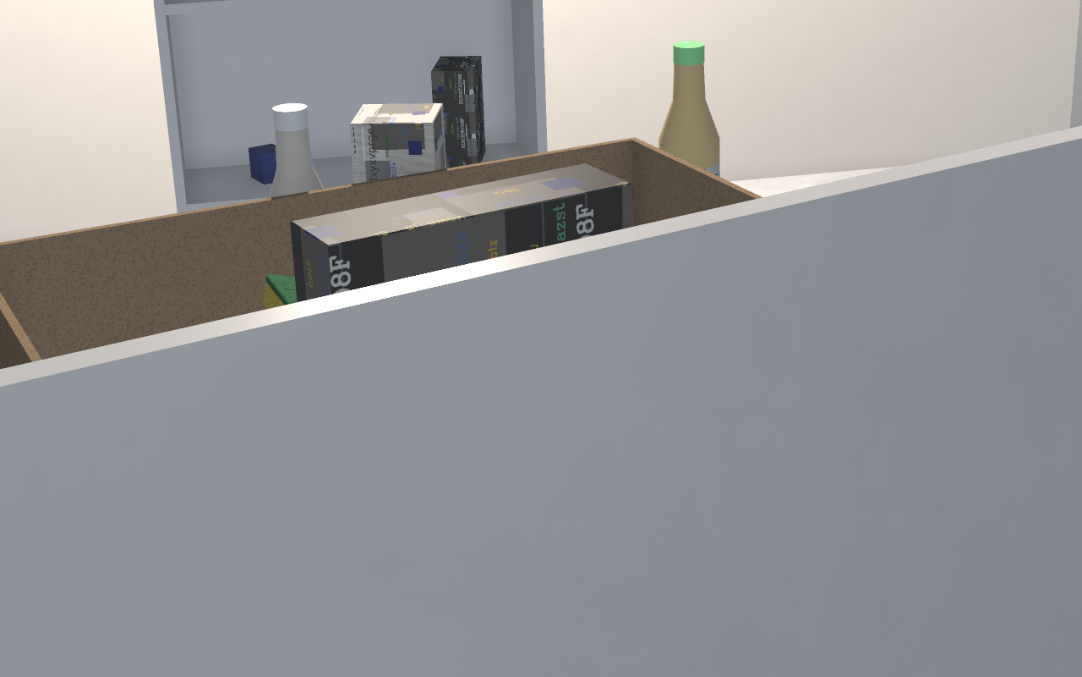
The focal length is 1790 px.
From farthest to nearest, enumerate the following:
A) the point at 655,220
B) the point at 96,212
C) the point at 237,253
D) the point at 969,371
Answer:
the point at 96,212
the point at 655,220
the point at 237,253
the point at 969,371

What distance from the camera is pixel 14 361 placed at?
1254 millimetres

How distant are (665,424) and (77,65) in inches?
139.70

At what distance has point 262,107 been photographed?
2.77 meters

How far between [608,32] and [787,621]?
11.561 ft

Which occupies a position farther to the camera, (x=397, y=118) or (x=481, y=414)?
(x=397, y=118)

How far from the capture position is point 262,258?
1508 millimetres

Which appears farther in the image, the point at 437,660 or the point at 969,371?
the point at 969,371

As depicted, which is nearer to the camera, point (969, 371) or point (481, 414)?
point (481, 414)

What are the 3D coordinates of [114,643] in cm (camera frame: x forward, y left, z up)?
(84.1, 20.1, -14.3)

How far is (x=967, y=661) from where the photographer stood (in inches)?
46.23

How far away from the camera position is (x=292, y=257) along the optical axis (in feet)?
4.99

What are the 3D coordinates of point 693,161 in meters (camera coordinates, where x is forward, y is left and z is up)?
(1.724, -0.147, 0.171)

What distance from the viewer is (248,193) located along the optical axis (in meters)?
2.65

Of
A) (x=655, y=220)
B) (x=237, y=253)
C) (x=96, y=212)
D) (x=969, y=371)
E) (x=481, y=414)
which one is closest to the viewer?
(x=481, y=414)

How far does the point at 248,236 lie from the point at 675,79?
1.524ft

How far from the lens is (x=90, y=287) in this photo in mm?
1450

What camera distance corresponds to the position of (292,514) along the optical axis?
34.25 inches

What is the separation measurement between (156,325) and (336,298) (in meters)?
0.66

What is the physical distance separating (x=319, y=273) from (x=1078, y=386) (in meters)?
0.50

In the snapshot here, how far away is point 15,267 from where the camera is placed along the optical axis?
55.81 inches

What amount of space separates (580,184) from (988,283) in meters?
0.25

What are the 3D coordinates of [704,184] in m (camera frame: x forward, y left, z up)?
(1.526, -0.140, 0.131)
